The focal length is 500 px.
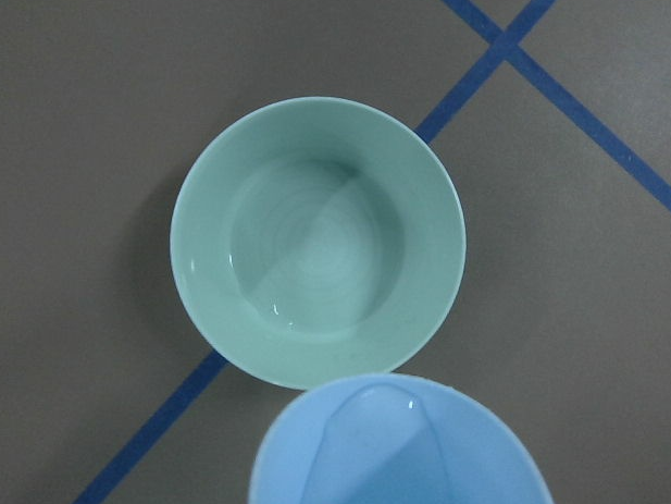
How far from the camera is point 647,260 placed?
25.9 cm

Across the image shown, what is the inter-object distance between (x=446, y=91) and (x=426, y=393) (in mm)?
162

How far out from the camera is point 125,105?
0.810ft

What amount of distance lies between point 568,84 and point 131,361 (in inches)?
10.29

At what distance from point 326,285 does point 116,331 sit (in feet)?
0.342

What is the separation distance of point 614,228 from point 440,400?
162 millimetres

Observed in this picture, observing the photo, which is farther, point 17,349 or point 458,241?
point 17,349

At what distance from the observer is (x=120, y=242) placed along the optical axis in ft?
0.805

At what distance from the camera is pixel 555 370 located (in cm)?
25.5

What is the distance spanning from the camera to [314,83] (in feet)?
0.827

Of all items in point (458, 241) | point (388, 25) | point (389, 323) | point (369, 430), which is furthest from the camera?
point (388, 25)

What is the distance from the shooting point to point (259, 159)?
0.763ft

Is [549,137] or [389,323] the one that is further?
[549,137]

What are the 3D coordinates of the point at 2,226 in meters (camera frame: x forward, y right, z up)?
(0.243, -0.161, 0.012)

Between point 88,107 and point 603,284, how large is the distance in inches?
10.77

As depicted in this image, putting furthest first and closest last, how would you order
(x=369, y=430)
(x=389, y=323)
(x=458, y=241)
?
(x=389, y=323), (x=458, y=241), (x=369, y=430)

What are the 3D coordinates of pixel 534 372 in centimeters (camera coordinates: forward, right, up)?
(25.5, 10.1, -6.2)

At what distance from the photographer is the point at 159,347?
24.5 centimetres

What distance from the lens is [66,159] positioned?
0.804 ft

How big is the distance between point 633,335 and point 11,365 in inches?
12.22

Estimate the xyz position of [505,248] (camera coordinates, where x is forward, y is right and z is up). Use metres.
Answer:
(0.255, 0.087, 0.002)

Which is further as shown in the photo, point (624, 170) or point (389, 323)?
point (624, 170)

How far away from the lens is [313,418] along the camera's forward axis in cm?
15.4
